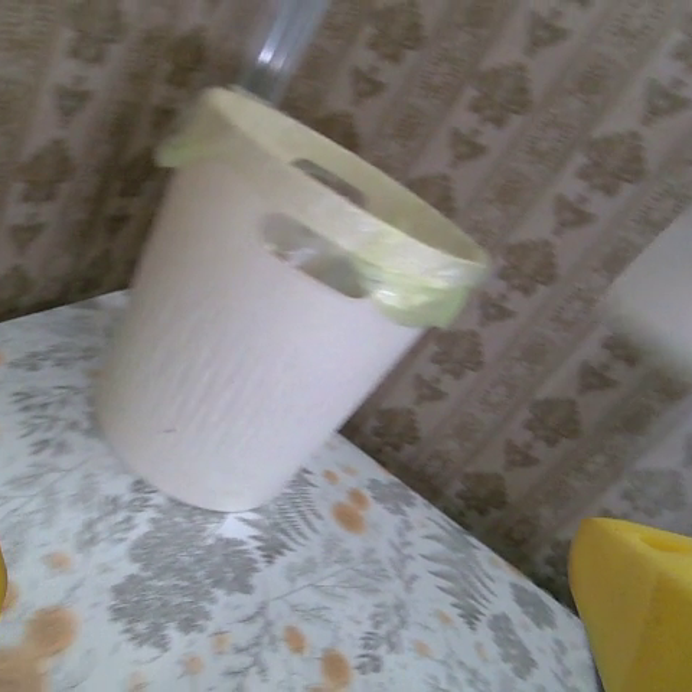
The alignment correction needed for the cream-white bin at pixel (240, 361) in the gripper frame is 0.026 meters left and 0.117 meters down.
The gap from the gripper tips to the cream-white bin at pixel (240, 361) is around 0.320 meters.
